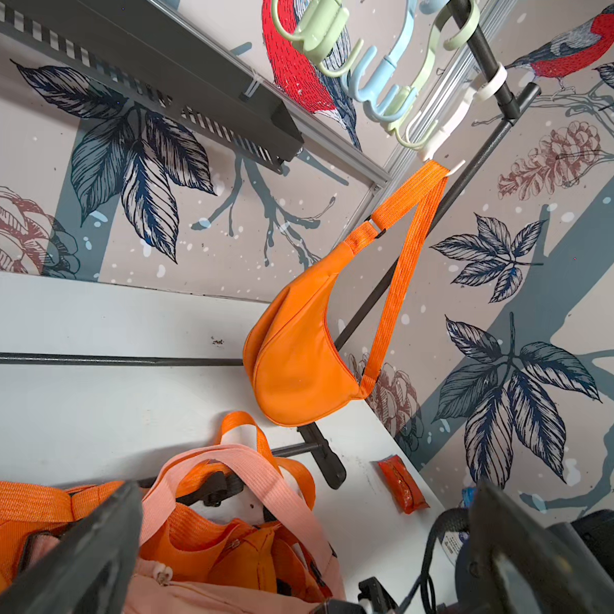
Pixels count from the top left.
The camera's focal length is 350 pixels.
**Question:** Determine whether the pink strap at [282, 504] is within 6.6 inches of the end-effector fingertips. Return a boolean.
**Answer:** False

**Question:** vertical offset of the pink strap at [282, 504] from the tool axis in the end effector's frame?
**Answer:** Down by 11.9 inches

